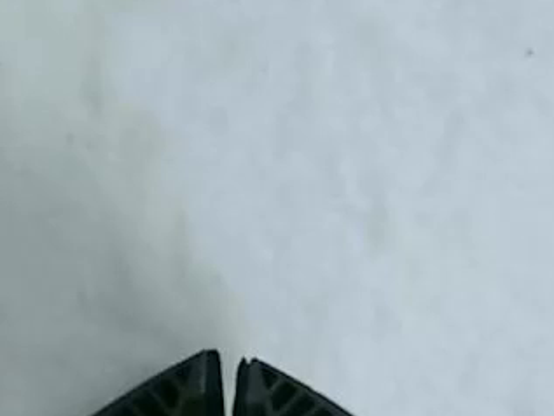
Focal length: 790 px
Q1. In three-dimensional space, how far apart are the spot at (224, 200) and the spot at (504, 109), in centimeters?
A1. 4.7 cm

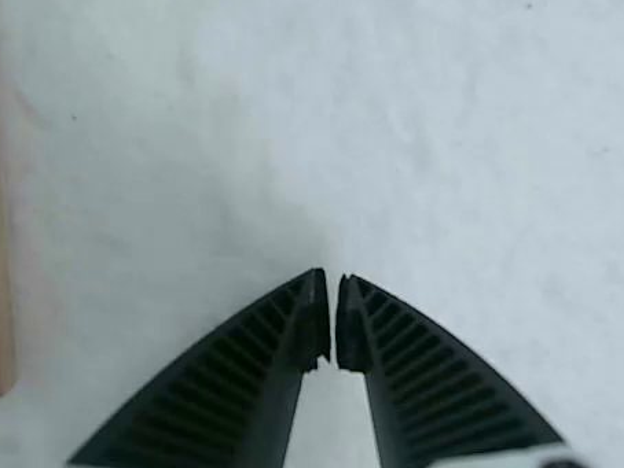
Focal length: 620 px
Q2. In three-dimensional space, how far apart are the spot at (66, 91) and the spot at (250, 225), in centimeters?
A2. 4.2 cm

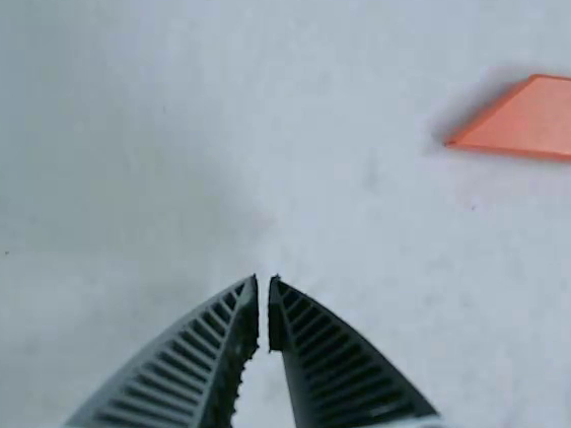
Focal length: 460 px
Q3. In three-dimensional space, how far apart are the spot at (369, 168) and the spot at (568, 398), in centimeters?
A3. 10.0 cm

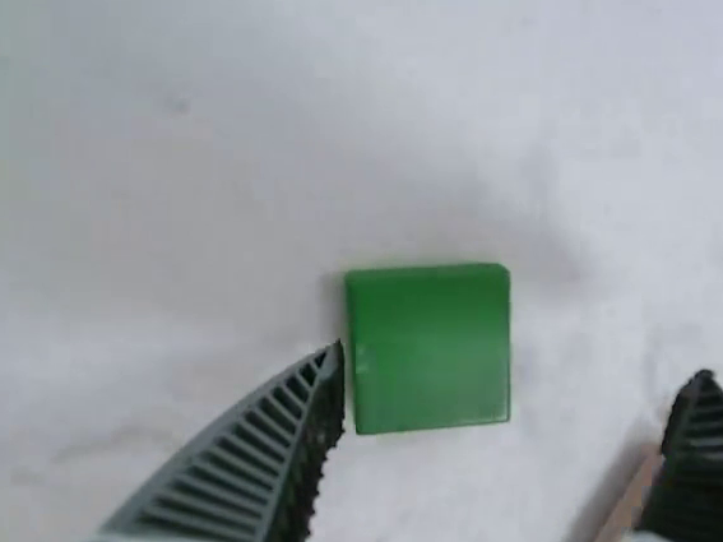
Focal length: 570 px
Q4. In three-dimensional space, how far apart are the spot at (390, 416) and the spot at (634, 43), in centimeters?
A4. 9.6 cm

